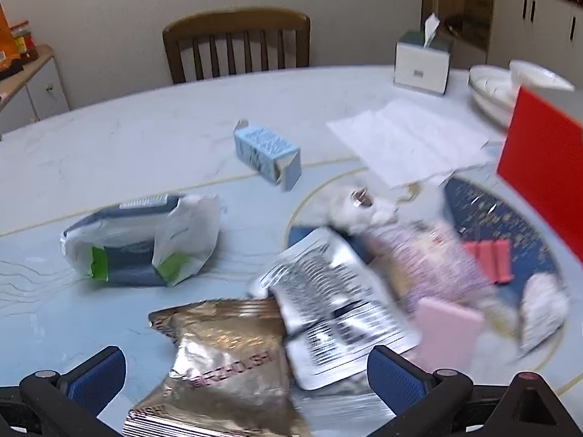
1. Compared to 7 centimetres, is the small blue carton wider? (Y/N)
N
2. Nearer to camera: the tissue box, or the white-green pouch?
white-green pouch
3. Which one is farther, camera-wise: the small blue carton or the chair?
chair
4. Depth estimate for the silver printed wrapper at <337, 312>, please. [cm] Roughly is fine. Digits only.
20
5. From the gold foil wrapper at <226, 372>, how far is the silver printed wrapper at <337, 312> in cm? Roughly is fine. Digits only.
7
